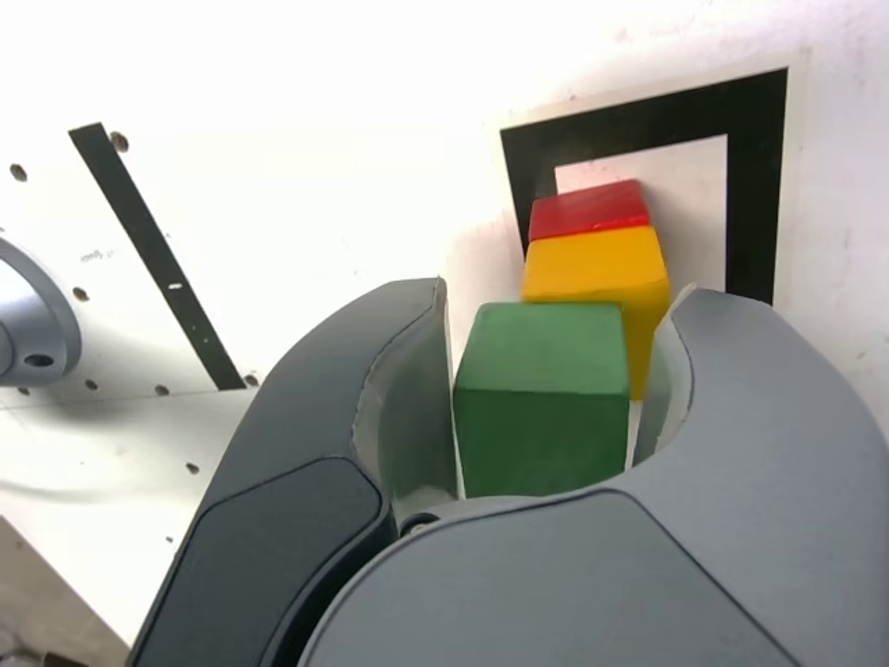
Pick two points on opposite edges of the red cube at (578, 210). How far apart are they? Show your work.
Physical span: about 4.0 cm
Edge pixels: (531, 217), (644, 201)
Apparent span = sqrt((644 - 531)^2 + (217 - 201)^2) = 114 px
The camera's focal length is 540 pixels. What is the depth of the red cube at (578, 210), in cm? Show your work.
Depth = focal length * physical span / apparent span = 540 * 4.0 / 114 = 18.9 cm
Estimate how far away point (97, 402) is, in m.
0.345
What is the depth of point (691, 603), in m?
0.051
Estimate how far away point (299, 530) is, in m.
0.066
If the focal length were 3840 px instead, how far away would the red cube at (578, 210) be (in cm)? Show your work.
Depth = focal length * physical span / apparent span = 3840 * 4.0 / 114 = 134.7 cm
